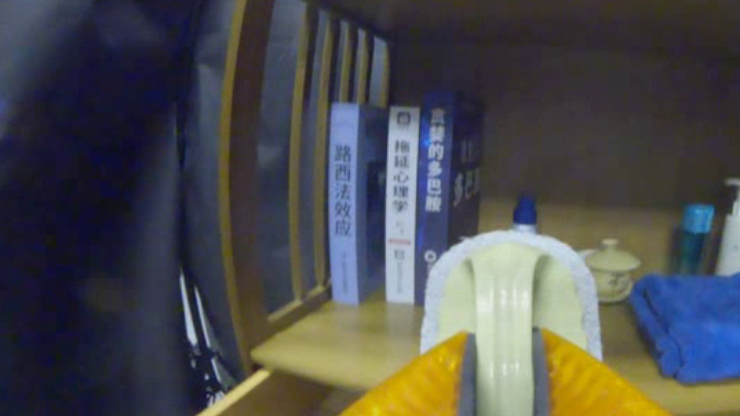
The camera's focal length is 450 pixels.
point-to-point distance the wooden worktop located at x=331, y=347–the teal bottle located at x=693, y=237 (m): 0.435
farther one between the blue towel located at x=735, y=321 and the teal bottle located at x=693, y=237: teal bottle
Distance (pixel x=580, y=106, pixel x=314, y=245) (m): 0.402
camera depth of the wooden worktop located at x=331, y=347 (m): 0.411
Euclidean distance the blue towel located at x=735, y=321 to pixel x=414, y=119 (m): 0.398
